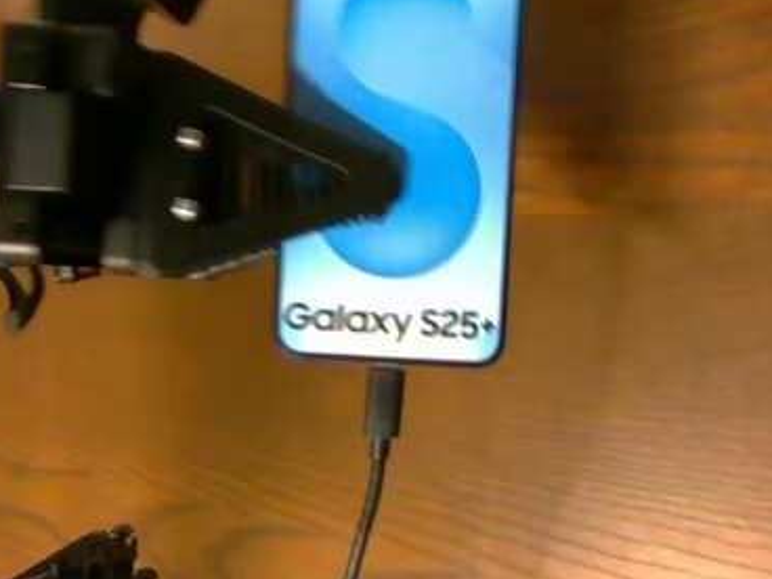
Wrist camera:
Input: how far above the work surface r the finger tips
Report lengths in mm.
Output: 218
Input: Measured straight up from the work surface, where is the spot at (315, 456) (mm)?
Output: 0
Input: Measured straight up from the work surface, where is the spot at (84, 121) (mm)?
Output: 202
